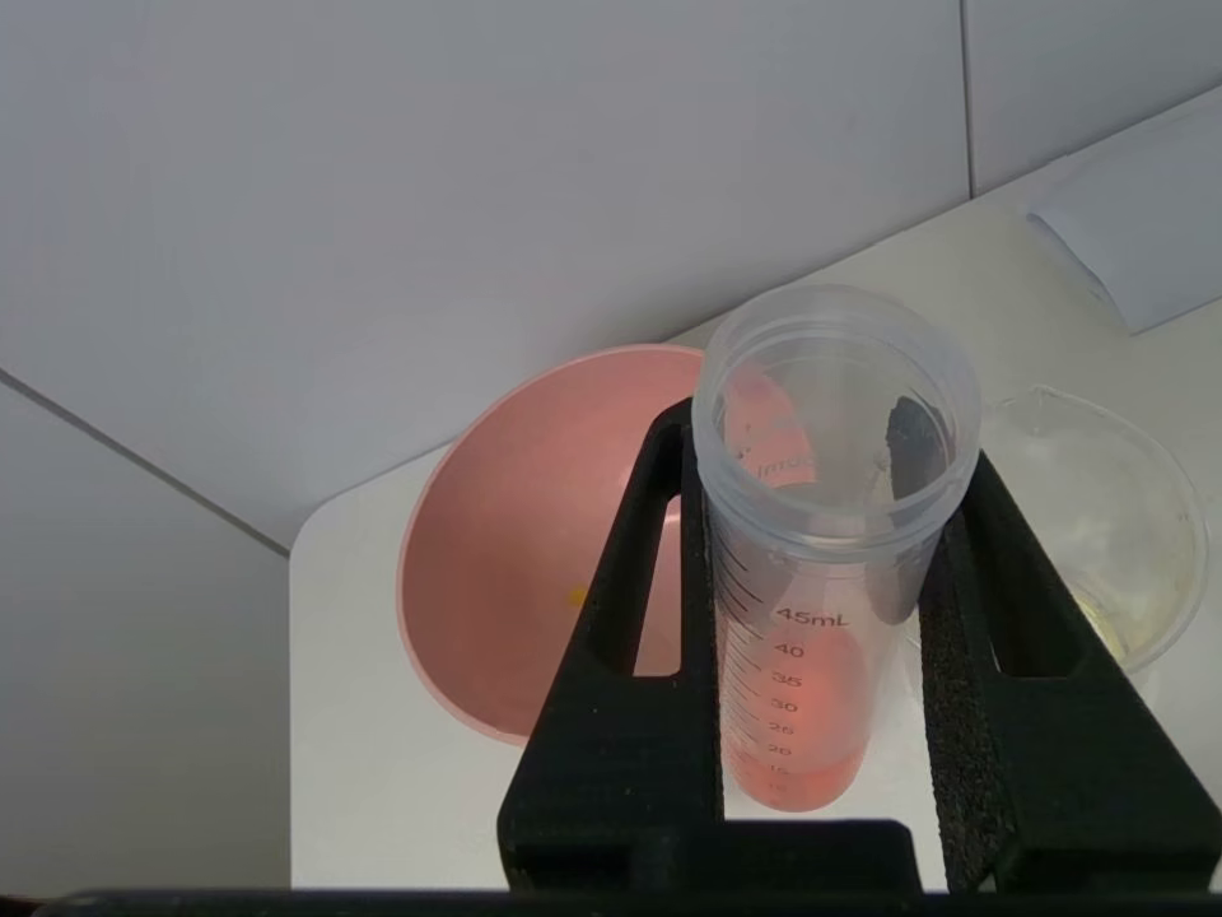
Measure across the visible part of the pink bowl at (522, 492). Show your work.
True size ≈ 13.6 cm
Edge pixels: (436, 696), (601, 351)
Size in the image = √((601 - 436)² + (696 - 351)²) = 382 px
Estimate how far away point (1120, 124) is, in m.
0.415
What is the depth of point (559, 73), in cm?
29.9
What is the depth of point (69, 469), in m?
0.345
